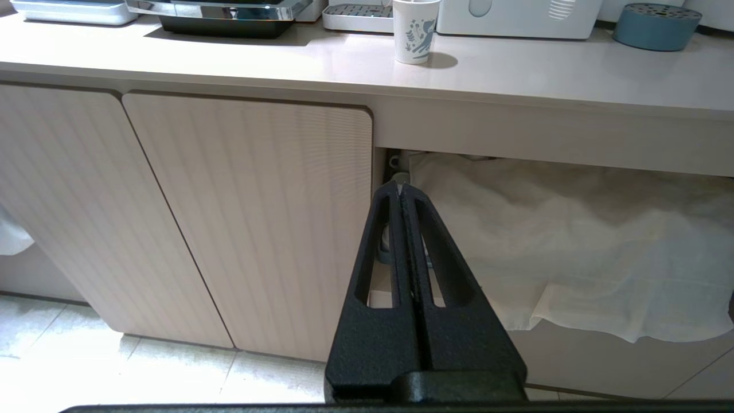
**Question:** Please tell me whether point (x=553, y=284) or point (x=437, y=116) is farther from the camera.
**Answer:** point (x=553, y=284)

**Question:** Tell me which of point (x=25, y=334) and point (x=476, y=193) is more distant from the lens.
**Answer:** point (x=25, y=334)

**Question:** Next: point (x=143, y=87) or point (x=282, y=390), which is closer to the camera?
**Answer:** point (x=143, y=87)

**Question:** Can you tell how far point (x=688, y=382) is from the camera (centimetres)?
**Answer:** 94.3

